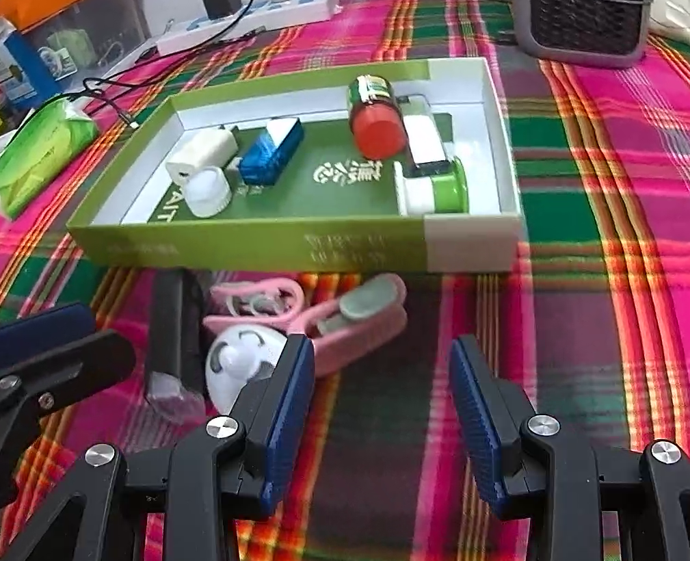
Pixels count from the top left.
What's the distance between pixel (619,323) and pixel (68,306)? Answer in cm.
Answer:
22.9 centimeters
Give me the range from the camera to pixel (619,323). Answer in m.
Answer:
0.147 meters
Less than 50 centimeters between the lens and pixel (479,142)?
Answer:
Yep
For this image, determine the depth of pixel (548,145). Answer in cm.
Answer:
22.2 centimeters
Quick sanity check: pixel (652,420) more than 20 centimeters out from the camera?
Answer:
Nope
